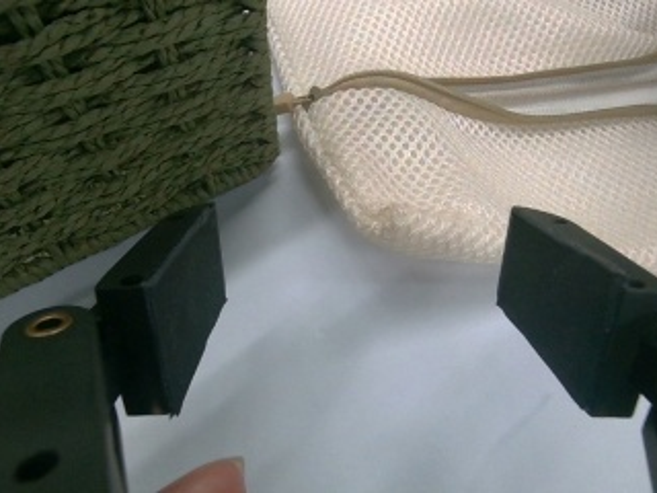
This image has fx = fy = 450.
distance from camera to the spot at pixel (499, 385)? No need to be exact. Approx. 14 cm
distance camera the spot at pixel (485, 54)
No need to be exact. Approx. 21 cm
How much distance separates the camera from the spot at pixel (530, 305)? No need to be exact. Approx. 9 cm
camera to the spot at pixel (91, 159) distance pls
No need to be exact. Approx. 12 cm
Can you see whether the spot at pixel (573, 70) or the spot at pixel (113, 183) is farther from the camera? The spot at pixel (573, 70)
